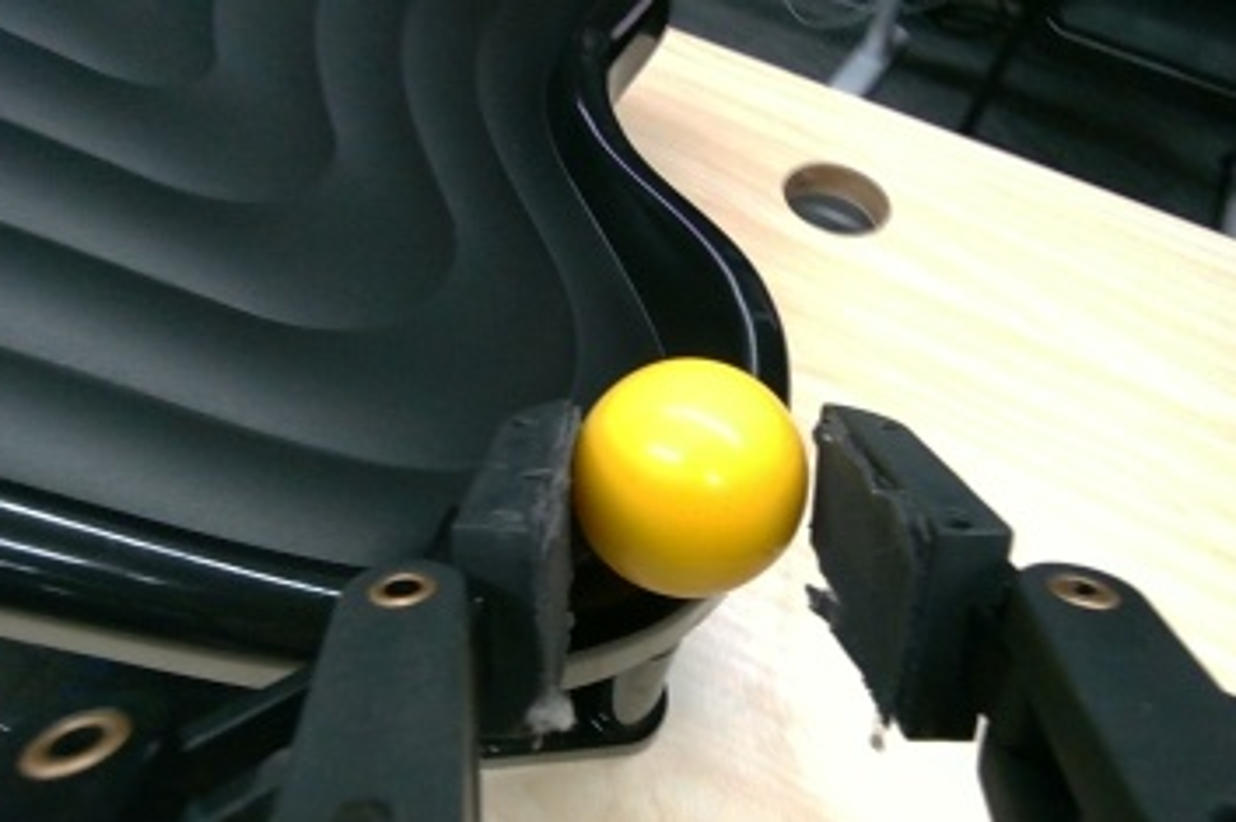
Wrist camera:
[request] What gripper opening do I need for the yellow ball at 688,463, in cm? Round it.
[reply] 3 centimeters
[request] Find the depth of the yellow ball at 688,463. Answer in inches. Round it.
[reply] 4 inches
